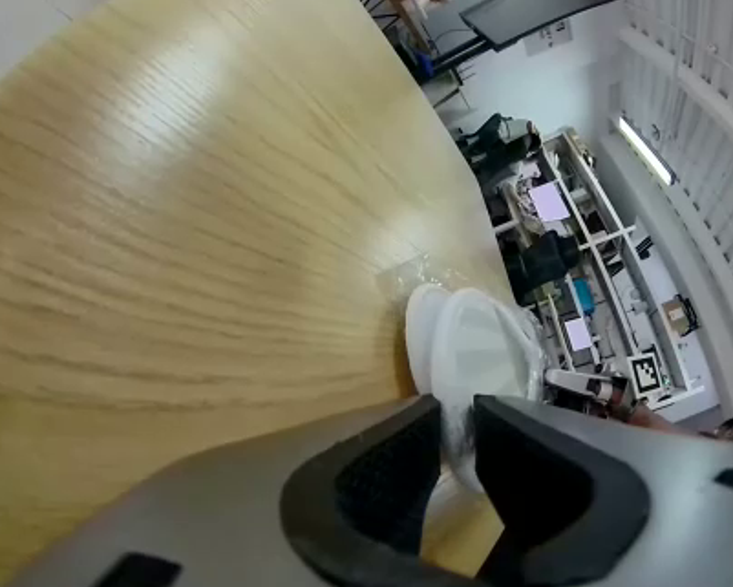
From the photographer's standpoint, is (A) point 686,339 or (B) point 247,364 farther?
(A) point 686,339

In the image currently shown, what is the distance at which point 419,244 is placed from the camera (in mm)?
212

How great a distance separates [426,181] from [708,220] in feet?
12.955

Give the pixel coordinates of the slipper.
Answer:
(461, 346)

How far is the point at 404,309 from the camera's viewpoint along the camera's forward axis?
0.166 m

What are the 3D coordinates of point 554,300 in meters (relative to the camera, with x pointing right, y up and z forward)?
(2.032, -0.115, 2.549)

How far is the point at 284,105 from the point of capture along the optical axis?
12.5 centimetres

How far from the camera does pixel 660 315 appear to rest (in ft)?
5.893

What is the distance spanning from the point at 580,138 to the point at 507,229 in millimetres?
2678

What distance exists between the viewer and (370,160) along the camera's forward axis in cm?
18.5

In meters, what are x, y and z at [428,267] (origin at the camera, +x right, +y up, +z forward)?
(0.048, 0.020, 0.213)

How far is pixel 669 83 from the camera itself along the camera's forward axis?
122.2cm

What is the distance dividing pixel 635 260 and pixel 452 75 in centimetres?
293.5

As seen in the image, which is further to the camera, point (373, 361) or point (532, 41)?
point (532, 41)

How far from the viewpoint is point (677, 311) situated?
1665mm

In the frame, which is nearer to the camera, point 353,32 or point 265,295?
point 265,295

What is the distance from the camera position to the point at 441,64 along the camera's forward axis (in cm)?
137.0

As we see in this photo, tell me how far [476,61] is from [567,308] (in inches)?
118.65
